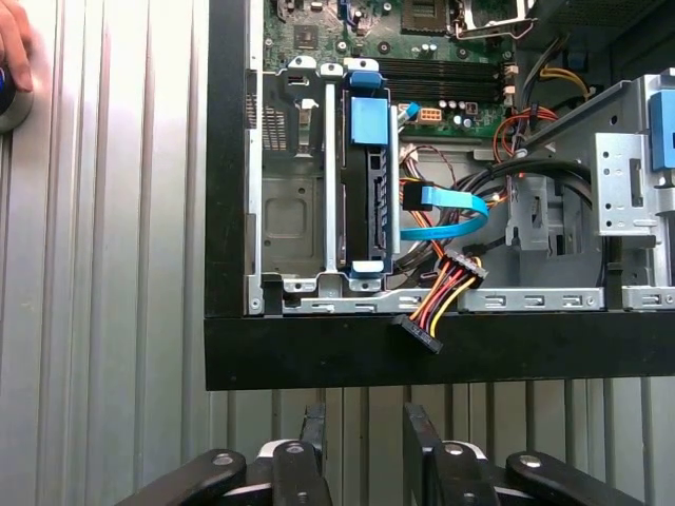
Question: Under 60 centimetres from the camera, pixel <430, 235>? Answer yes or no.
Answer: yes

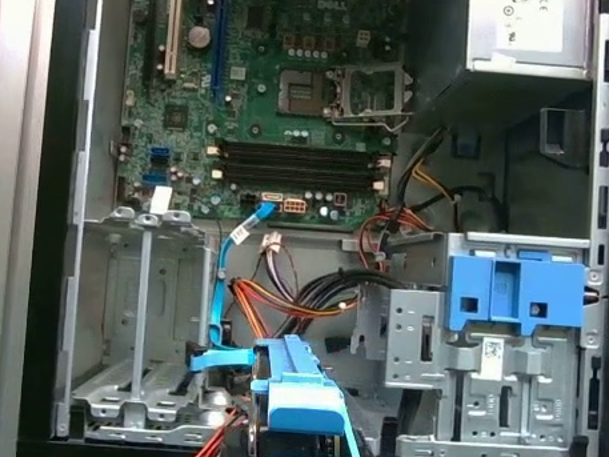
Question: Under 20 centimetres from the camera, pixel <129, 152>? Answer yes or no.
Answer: no

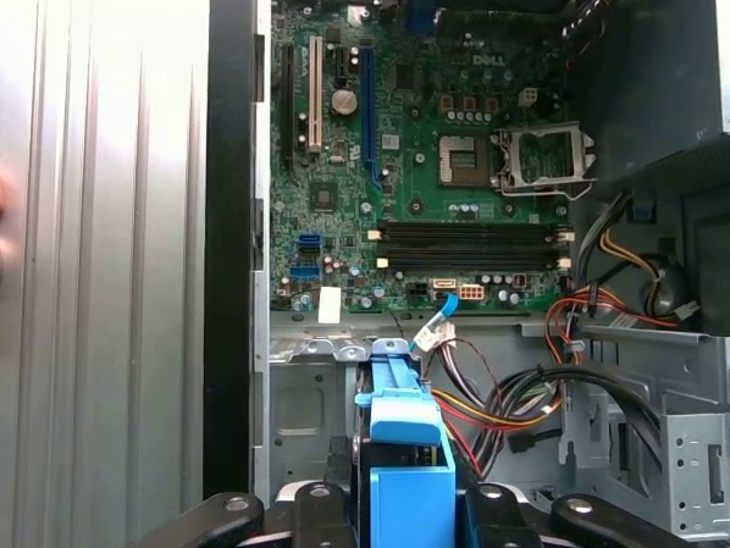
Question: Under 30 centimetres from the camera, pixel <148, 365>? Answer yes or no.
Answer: no

